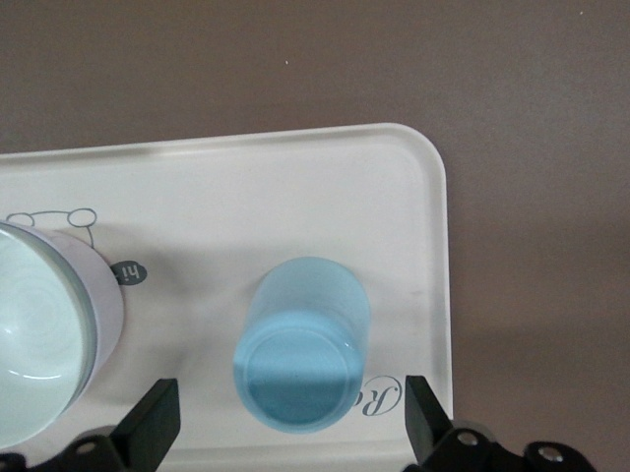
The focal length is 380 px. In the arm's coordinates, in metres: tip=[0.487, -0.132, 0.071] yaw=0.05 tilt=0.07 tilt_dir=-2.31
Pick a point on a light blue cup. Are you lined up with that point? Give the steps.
Light blue cup: at (300, 353)
Spot straight below the gripper: (294, 384)
Offset right in the image ≈ 0.004 m
Offset up in the image ≈ 0.018 m
Image right, in the arm's axes = (cos(yaw), sin(yaw)) = (cos(0.05), sin(0.05)) = (0.999, 0.050)
Image up, in the arm's axes = (-sin(yaw), cos(yaw)) = (-0.050, 0.999)
Move = offset right × image right + offset up × image up = 0.004 × (0.999, 0.050) + 0.018 × (-0.050, 0.999) = (0.003, 0.018) m
Goal = tip + move = (0.487, -0.132) + (0.003, 0.018) = (0.490, -0.114) m
Length of the move = √(0.003² + 0.018²) = 0.018 m
Lined up (within 0.02 m)? 0.018 < 0.02, so yes
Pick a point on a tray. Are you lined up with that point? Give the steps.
Tray: at (191, 218)
Spot straight below the gripper: (294, 384)
Offset right in the image ≈ -0.071 m
Offset up in the image ≈ 0.067 m
Image right, in the arm's axes = (cos(yaw), sin(yaw)) = (cos(0.05), sin(0.05)) = (0.999, 0.050)
Image up, in the arm's axes = (-sin(yaw), cos(yaw)) = (-0.050, 0.999)
Move = offset right × image right + offset up × image up = -0.071 × (0.999, 0.050) + 0.067 × (-0.050, 0.999) = (-0.074, 0.063) m
Goal = tip + move = (0.487, -0.132) + (-0.074, 0.063) = (0.413, -0.069) m
Length of the move = √((-0.074)² + 0.063²) = 0.097 m
Lined up (within 0.02 m)? 0.097 ≥ 0.02, so no
